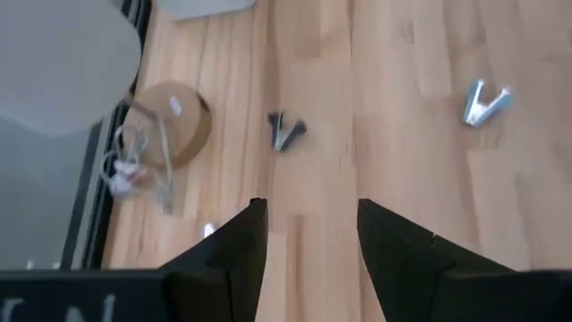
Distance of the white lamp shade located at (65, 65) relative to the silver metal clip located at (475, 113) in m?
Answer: 0.448
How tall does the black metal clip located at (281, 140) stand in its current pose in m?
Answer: 0.028
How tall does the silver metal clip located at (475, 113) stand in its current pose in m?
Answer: 0.025
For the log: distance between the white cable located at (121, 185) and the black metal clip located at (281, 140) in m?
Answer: 0.256
